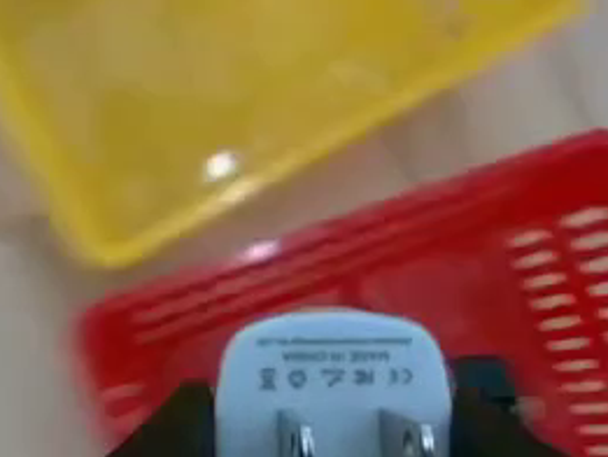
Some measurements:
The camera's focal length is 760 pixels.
**Which is closer to the camera if you compare the spot at pixel x=224, y=301 and the small plug adapter at pixel x=329, y=432?**
The small plug adapter at pixel x=329, y=432.

**Range to the red tray at pixel x=604, y=332?**
22.3 centimeters.

**how far away is the spot at pixel x=560, y=318 from the camera in this shot**
23.1 centimeters.

**So how far away from us is the spot at pixel x=327, y=145 in this picture?**
18.5 centimeters.

